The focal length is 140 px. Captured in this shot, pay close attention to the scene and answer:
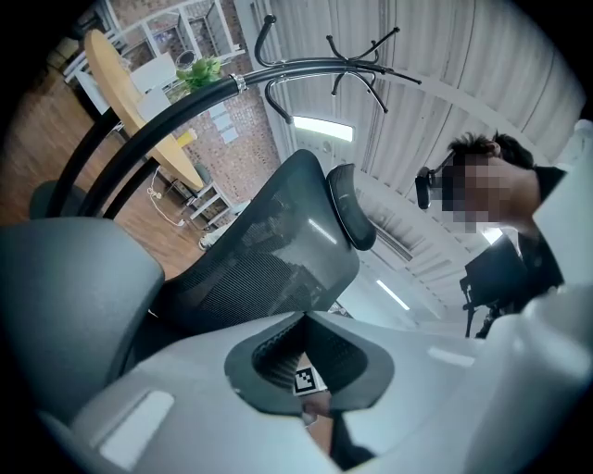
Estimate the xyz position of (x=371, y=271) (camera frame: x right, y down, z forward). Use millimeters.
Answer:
(2030, 960, 3709)

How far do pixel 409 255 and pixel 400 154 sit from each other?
1819 millimetres

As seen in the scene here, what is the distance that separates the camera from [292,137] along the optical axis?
2529 mm

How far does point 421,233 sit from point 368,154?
5.257 feet

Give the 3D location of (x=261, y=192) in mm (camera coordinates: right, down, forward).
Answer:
(-82, -99, 281)

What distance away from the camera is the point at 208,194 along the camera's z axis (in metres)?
2.460

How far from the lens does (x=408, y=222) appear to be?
201.0cm

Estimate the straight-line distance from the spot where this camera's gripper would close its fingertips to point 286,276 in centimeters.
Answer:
24.3

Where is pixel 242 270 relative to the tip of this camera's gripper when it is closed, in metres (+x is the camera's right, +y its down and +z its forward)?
(-0.126, 0.012, 0.155)

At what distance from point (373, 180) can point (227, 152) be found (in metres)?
2.826

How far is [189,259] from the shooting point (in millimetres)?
1308

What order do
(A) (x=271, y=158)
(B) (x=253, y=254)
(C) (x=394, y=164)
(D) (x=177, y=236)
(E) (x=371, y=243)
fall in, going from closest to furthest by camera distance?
1. (B) (x=253, y=254)
2. (E) (x=371, y=243)
3. (D) (x=177, y=236)
4. (C) (x=394, y=164)
5. (A) (x=271, y=158)

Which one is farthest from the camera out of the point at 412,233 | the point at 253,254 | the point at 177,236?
the point at 412,233

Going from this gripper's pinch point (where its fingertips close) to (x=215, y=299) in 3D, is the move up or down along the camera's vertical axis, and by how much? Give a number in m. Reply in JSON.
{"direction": "down", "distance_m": 0.066}

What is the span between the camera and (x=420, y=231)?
1907mm

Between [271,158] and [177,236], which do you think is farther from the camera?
[271,158]

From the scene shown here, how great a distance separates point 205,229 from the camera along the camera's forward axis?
7.833ft

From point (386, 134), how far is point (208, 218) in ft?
11.756

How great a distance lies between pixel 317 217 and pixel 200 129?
2835 millimetres

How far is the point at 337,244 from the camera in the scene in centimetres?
46.8

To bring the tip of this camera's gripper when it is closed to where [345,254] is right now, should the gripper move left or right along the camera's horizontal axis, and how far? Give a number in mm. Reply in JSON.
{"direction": "right", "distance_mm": 158}

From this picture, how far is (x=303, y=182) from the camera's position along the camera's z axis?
339 mm

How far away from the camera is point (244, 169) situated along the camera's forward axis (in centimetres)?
276.7

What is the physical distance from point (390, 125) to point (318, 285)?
225.5 centimetres

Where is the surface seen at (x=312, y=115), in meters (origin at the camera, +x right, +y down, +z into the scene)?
(0.223, -2.277, 2.063)

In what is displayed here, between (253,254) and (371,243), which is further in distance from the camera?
(371,243)
